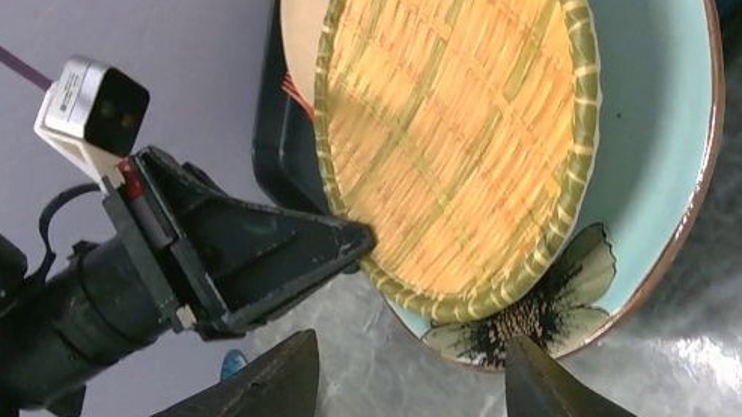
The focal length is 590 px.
Robot, how far forward along the tool axis is the woven plate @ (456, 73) from your fingertips?
1. 208 millimeters 2. 144 millimeters
Answer:
2
Does the end effector have to travel left to line up with the woven plate?
1. No 2. Yes
Answer:
1
